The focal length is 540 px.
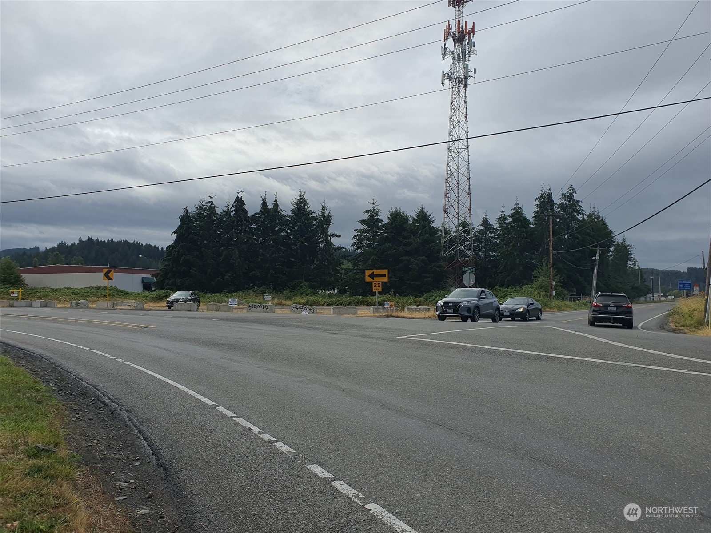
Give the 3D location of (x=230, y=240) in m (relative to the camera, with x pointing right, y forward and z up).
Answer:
(-17.85, 78.00, 3.72)

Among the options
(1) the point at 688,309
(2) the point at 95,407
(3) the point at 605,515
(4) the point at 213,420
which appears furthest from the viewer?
(1) the point at 688,309

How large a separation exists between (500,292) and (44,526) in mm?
66743

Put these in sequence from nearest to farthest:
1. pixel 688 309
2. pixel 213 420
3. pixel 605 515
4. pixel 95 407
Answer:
pixel 605 515
pixel 213 420
pixel 95 407
pixel 688 309

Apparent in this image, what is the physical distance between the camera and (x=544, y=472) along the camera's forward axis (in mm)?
5090

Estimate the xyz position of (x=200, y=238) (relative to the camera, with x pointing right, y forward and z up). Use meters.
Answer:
(-21.87, 76.69, 3.97)

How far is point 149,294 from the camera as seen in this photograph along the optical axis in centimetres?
6512

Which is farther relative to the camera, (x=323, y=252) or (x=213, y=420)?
(x=323, y=252)

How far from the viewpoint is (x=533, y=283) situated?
70.4m

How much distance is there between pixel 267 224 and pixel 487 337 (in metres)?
65.9

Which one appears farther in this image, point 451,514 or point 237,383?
point 237,383

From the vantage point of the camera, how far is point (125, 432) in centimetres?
707

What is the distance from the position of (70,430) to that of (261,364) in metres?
5.18

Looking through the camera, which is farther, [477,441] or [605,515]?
[477,441]

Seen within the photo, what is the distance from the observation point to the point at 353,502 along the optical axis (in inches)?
176

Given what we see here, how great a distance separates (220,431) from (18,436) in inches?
85.4

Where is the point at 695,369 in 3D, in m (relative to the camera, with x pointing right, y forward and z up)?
(6.45, 10.34, -1.95)

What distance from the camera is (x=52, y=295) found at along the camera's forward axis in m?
67.9

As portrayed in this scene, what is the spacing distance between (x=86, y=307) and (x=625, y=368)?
4609 centimetres

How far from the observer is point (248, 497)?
466 centimetres

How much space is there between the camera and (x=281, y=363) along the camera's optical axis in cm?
1212

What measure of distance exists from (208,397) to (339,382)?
2307 millimetres

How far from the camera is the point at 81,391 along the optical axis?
995 centimetres
